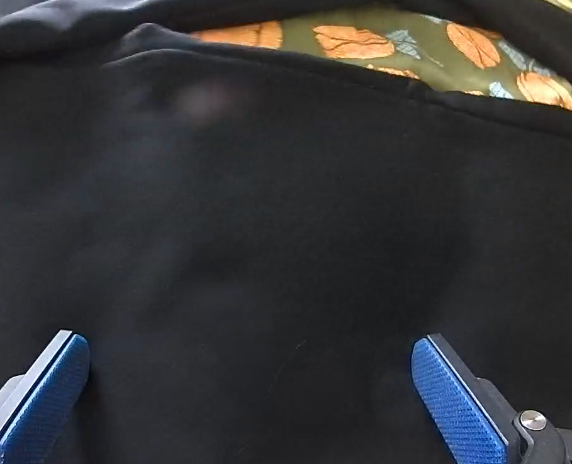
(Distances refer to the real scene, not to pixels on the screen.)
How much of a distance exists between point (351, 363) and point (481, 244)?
0.209 ft

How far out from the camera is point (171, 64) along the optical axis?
142 millimetres

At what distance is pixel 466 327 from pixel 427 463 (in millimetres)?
45

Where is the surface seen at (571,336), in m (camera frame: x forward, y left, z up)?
(0.117, -0.112, -0.040)

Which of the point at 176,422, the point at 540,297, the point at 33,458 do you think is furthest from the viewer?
the point at 540,297

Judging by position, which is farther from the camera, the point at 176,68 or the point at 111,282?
the point at 176,68

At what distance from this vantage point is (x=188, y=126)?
131 millimetres

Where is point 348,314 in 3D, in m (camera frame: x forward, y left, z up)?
(0.112, -0.018, -0.024)

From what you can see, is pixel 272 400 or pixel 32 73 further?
pixel 32 73

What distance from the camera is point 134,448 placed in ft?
0.292

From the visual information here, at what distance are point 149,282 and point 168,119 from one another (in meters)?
0.060

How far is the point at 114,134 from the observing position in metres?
0.127

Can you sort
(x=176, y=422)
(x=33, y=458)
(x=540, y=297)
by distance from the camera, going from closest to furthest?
1. (x=33, y=458)
2. (x=176, y=422)
3. (x=540, y=297)

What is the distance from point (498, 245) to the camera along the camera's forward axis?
127 mm

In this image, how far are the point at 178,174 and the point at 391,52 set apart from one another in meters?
0.128

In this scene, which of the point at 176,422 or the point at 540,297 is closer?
the point at 176,422

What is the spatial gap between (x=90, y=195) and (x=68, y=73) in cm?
6.8

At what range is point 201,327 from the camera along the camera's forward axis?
0.345 feet

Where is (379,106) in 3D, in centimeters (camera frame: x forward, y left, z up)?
(14.6, -3.7, 4.9)

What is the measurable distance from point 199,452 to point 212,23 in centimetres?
18.2

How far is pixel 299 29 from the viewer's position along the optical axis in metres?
0.179

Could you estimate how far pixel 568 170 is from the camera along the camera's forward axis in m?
0.150

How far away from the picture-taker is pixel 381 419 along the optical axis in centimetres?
10.1
